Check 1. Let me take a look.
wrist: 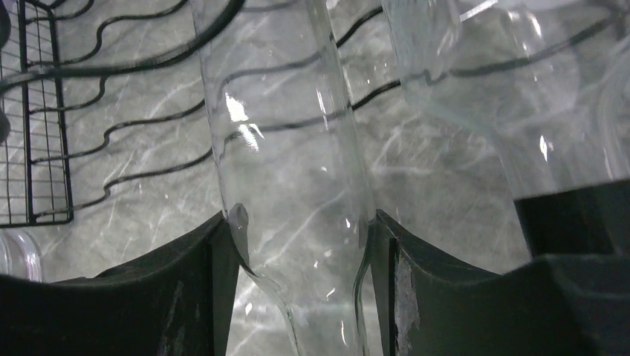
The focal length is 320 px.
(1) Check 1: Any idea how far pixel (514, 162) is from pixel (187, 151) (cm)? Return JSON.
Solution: {"estimate_cm": 19.4}
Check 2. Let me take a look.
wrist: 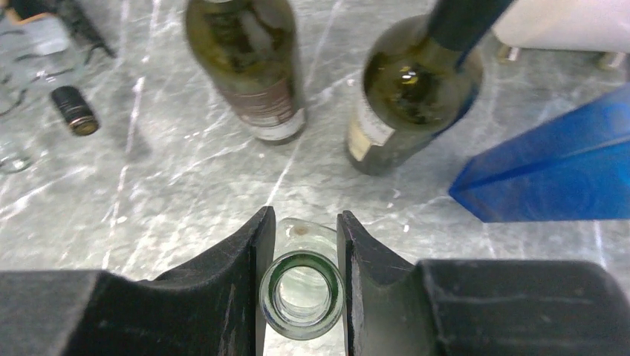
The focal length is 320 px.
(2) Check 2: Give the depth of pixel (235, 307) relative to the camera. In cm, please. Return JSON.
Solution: {"estimate_cm": 8.1}
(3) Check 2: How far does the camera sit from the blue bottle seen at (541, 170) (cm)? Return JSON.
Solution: {"estimate_cm": 21.9}
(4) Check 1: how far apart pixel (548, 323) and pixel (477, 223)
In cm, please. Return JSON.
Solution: {"estimate_cm": 12.6}
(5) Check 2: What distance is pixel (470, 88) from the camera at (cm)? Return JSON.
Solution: {"estimate_cm": 18.3}
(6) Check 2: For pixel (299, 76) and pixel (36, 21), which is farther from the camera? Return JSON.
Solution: {"estimate": "pixel (36, 21)"}
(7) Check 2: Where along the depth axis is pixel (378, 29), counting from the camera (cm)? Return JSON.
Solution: {"estimate_cm": 40.9}
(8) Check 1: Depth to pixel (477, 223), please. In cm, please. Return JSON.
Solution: {"estimate_cm": 15.1}
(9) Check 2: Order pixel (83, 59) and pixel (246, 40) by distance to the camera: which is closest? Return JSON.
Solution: {"estimate": "pixel (246, 40)"}
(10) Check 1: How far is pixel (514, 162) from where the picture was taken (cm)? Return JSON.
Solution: {"estimate_cm": 14.8}
